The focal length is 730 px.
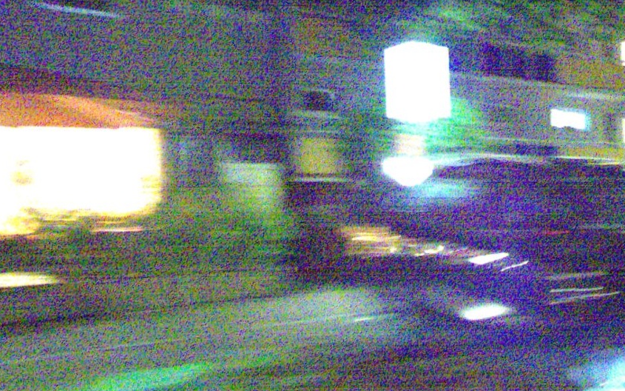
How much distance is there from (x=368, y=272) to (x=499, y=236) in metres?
1.97

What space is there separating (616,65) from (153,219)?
18.8m

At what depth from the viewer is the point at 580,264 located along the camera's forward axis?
425cm

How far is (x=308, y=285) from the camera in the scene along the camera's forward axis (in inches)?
451

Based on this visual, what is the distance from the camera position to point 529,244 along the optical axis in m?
4.67

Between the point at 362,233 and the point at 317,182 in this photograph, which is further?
the point at 317,182

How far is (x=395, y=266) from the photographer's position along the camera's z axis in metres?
6.20

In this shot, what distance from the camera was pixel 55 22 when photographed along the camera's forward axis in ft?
45.7

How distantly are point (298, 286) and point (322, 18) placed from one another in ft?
26.8

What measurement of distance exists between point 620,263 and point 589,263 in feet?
0.64

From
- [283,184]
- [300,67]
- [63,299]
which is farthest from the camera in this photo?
[300,67]

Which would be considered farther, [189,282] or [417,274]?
[189,282]

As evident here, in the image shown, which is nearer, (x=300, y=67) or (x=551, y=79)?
(x=300, y=67)

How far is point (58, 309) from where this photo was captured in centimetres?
910

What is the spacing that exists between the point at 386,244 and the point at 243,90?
10.00m

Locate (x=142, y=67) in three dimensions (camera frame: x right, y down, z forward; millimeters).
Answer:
(-3103, -2331, 14628)

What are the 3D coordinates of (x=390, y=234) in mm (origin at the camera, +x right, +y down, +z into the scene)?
(667, 318, 6260)

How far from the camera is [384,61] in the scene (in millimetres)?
14345

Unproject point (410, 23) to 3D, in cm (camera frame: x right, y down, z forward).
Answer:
(195, -327, 1435)

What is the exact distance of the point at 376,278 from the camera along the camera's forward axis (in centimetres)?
656

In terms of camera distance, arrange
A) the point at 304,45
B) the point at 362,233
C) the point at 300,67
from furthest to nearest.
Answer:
the point at 300,67, the point at 304,45, the point at 362,233

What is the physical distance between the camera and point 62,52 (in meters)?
14.0

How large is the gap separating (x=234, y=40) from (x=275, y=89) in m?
1.29
